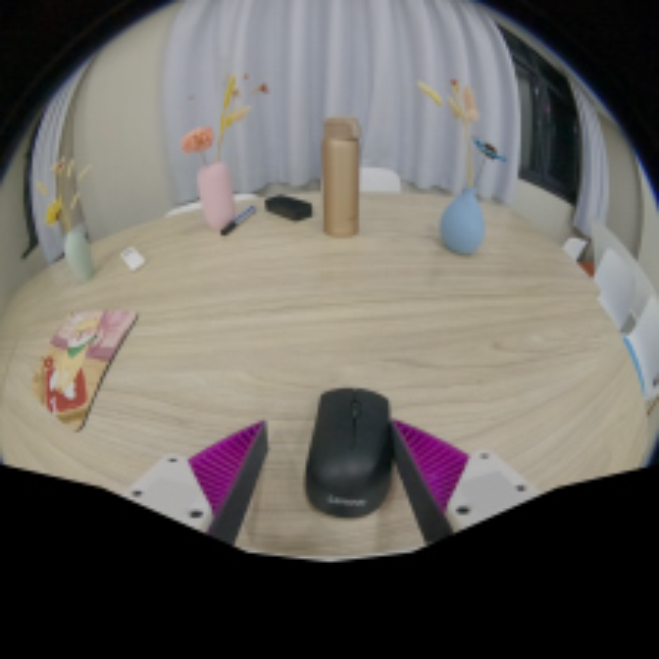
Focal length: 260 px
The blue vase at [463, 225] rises 10.5 centimetres from the table.
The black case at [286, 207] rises 3.3 centimetres from the table.
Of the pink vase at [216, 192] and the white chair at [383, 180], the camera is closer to the pink vase.
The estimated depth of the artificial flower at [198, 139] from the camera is 32.1 centimetres.
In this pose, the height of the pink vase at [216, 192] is 14.1 centimetres.
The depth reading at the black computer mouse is 14.0 centimetres.
